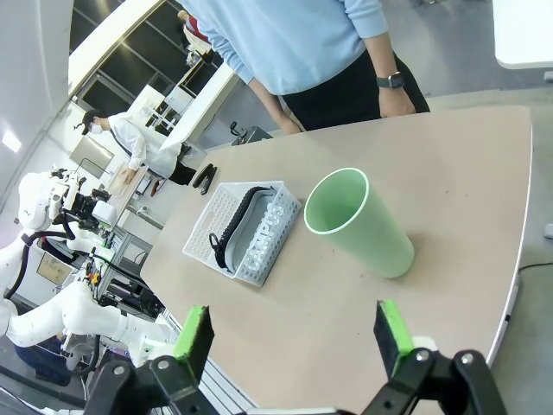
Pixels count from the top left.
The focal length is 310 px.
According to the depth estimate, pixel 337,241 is 0.34 m from the camera.
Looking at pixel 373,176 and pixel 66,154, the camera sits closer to pixel 373,176.
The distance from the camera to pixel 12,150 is 3.30 m.
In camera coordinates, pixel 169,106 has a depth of 4.41 m.
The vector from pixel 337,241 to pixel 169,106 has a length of 4.75 m.
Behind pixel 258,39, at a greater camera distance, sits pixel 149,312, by 1.87 m.
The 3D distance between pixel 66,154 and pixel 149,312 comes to 3.85 m.
